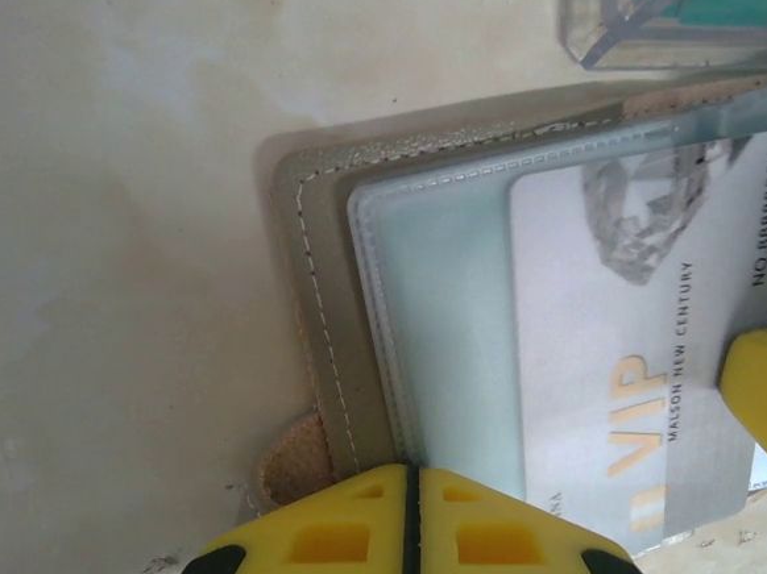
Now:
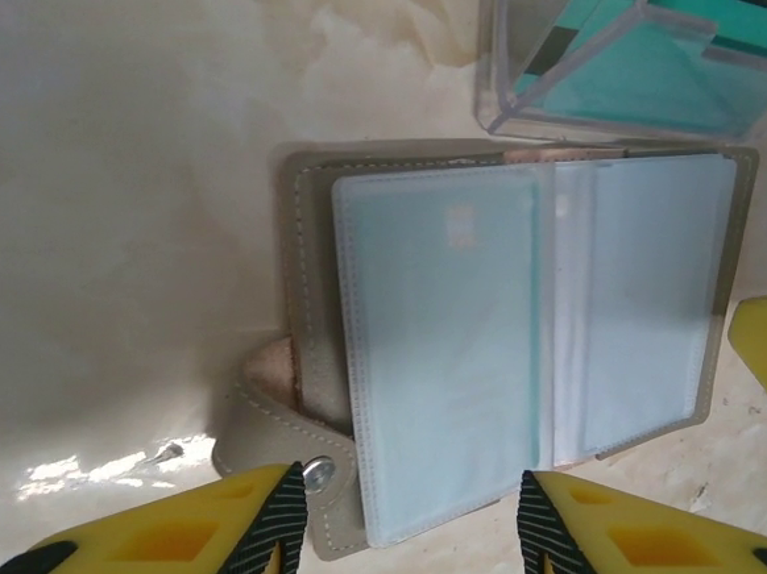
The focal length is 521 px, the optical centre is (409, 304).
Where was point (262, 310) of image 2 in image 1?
[272, 384]
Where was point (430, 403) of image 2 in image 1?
[522, 482]
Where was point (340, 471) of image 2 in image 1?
out of view
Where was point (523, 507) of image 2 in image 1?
on the gripper
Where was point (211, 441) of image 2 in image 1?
hidden
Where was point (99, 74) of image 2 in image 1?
out of view
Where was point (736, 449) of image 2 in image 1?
out of view
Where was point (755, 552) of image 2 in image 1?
on the gripper
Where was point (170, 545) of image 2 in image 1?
on the gripper
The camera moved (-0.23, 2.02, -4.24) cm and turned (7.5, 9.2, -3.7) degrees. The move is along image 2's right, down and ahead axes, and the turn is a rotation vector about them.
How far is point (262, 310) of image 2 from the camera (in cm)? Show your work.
In image 1: (272, 384)
Lens distortion: small
With the camera's turn undone = (272, 384) rotated by (-7.5, -9.2, 3.7) degrees = (164, 450)
Parallax in y = 450 - 310 = 140 px
Pixels from centre = 450 - 304 = 146 px
Depth = (focal length * move down - pixels from centre * move ahead) / parallax = (521 * 2.02 - 146 * (-4.24)) / 140 = (1052.42 - (-619.04)) / 140 = 1671.46 / 140 = 11.9 cm
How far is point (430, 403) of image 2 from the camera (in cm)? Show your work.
In image 1: (522, 482)
Lens distortion: small
With the camera's turn undone = (522, 482) rotated by (-7.5, -9.2, 3.7) degrees = (426, 562)
Parallax in y = 562 - 403 = 159 px
Pixels from centre = 562 - 304 = 258 px
Depth = (focal length * move down - pixels from centre * move ahead) / parallax = (521 * 2.02 - 258 * (-4.24)) / 159 = (1052.42 - (-1093.92)) / 159 = 2146.34 / 159 = 13.5 cm
